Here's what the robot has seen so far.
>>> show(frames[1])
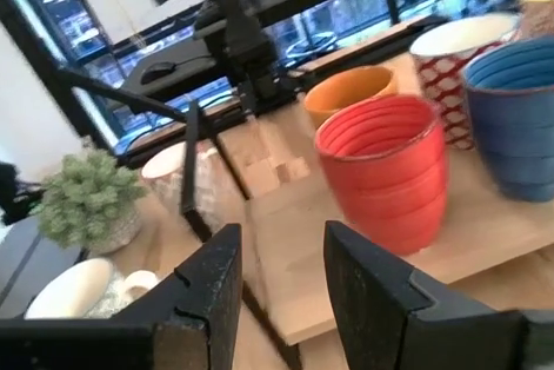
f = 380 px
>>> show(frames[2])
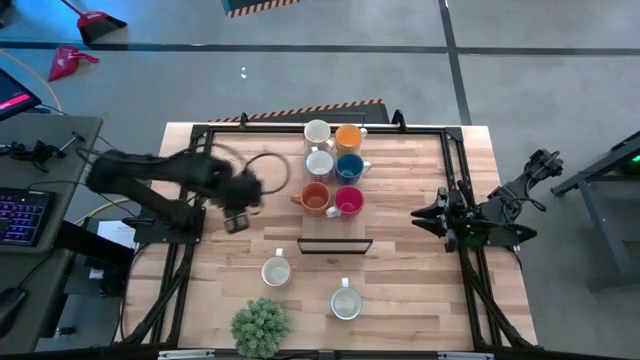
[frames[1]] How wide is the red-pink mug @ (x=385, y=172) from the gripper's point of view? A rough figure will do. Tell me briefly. I'd estimate 80 millimetres.
